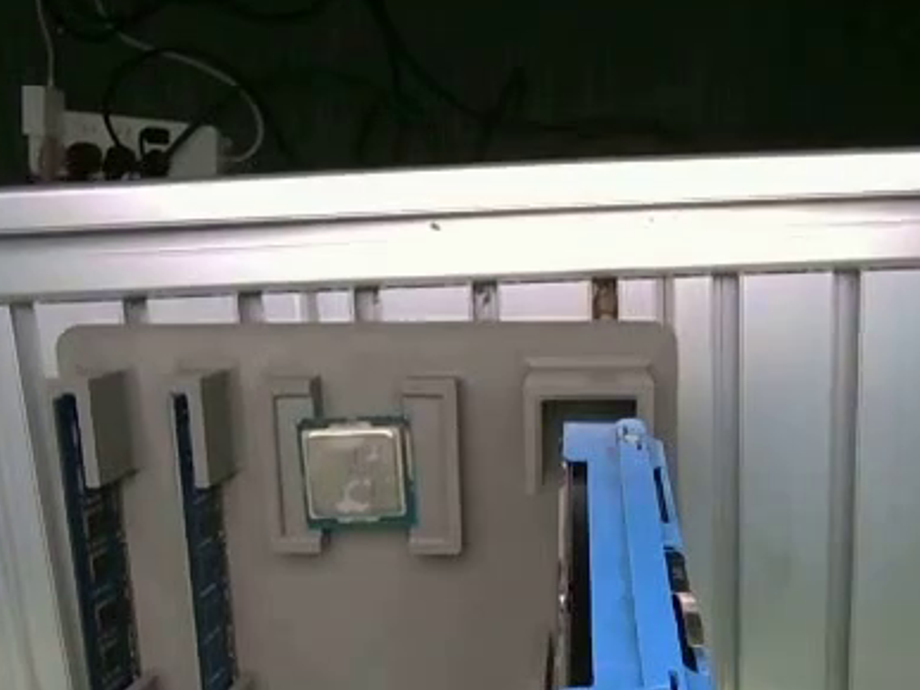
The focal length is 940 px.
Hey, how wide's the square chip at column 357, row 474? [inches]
1.4
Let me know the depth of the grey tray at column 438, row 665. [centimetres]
33.3
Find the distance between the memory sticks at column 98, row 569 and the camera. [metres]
0.310
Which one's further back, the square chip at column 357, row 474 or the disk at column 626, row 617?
square chip
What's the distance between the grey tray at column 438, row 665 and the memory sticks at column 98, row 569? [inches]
4.6
